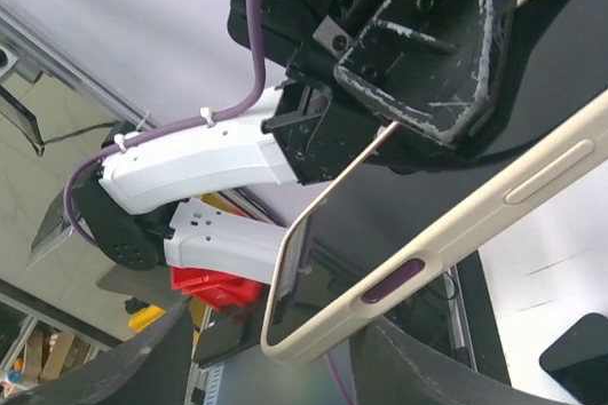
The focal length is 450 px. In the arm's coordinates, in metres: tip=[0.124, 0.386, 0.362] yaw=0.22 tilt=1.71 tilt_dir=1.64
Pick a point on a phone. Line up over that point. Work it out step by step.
Phone: pixel (592, 360)
Spot straight below the gripper: (271, 311)
Gap right in the picture: about 0.053 m
Gap up in the picture: about 0.136 m, after correcting for the viewing angle (in raw pixels, the point is below the landing spot)
Picture right, in the arm's axes = (cos(yaw), sin(yaw)) = (cos(0.22), sin(0.22)) = (0.976, 0.218)
Picture up, in the arm's axes = (-sin(yaw), cos(yaw)) = (-0.218, 0.976)
Move = gap right * picture right + gap up * picture up = 0.053 * (0.976, 0.218) + 0.136 * (-0.218, 0.976) = (0.022, 0.144) m
Target = tip + move = (0.124, 0.386) + (0.022, 0.144) = (0.146, 0.530) m
Length of the move = sqrt(0.022^2 + 0.144^2) = 0.146 m
Lined up to begin with (within 0.02 m)? 0.146 >= 0.02, so no
